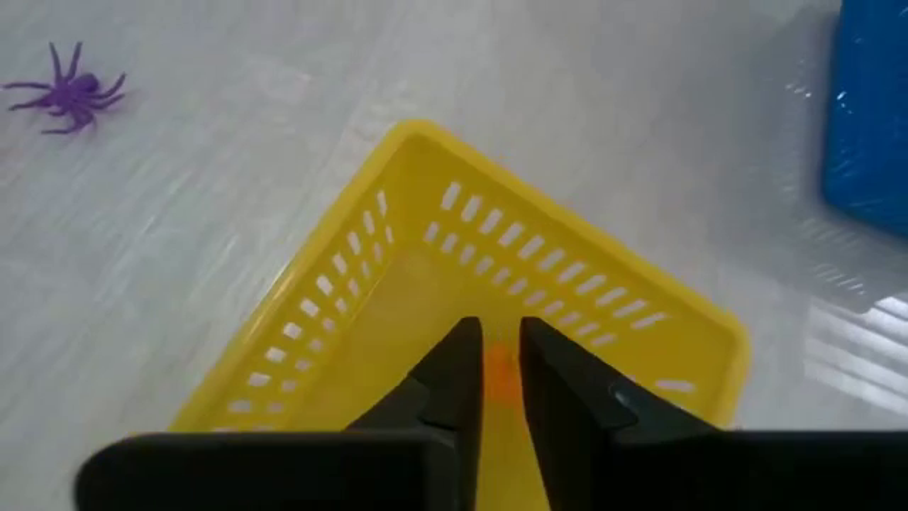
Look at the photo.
[request] Would a robot be mistaken if it reported that the purple spider at <64, 97> appears right of the small orange trinket at <500, 375> in the camera image?
[reply] yes
[request] If this image were a map with north pointing up, which of the purple spider at <64, 97> or the small orange trinket at <500, 375> would lie further north?
[reply] the purple spider
[request] Camera's view: is rightward or leftward the way to push the small orange trinket at <500, 375> so it ends up touching the purple spider at <64, 97>?
[reply] leftward
